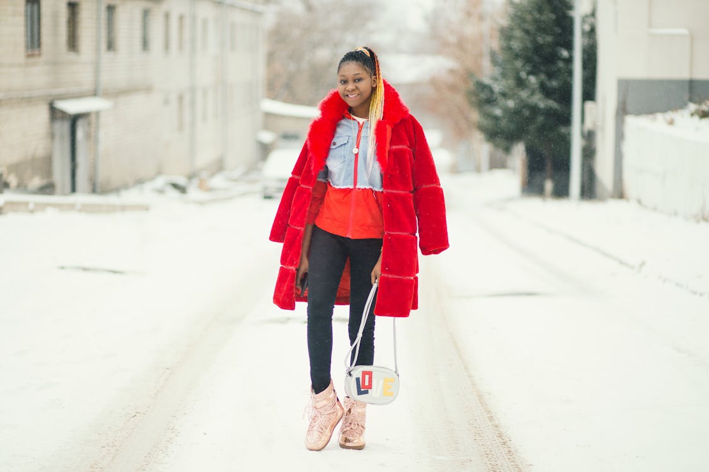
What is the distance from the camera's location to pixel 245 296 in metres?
9.76

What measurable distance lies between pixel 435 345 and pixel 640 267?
17.9ft

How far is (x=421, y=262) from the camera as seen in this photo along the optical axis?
1287 cm

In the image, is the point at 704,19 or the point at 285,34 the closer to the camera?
the point at 704,19

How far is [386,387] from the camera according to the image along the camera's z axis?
16.1 ft

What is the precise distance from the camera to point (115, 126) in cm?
2772

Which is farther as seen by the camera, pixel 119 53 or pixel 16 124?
pixel 119 53

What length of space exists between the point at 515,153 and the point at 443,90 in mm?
10815

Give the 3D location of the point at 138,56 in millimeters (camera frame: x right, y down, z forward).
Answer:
(-6377, -5289, 29828)

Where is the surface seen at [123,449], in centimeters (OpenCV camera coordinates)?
(-112, 103, 490)

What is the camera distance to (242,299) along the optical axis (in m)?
9.56

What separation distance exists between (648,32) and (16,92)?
44.5ft

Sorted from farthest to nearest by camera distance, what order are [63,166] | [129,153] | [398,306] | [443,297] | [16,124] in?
[129,153] > [63,166] > [16,124] > [443,297] > [398,306]

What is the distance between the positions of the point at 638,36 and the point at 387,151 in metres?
19.5

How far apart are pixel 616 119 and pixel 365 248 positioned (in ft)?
65.2

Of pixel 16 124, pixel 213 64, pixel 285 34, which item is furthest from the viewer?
pixel 285 34

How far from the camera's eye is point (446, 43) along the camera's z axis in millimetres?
49438

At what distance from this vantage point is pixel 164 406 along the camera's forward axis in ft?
18.7

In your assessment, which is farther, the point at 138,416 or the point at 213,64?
the point at 213,64

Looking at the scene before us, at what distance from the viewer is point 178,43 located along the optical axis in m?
36.2

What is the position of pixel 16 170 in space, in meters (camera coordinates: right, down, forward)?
(-6.74, -1.31, 20.14)

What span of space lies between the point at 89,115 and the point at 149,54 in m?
6.38

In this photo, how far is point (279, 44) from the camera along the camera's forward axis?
71.9 m
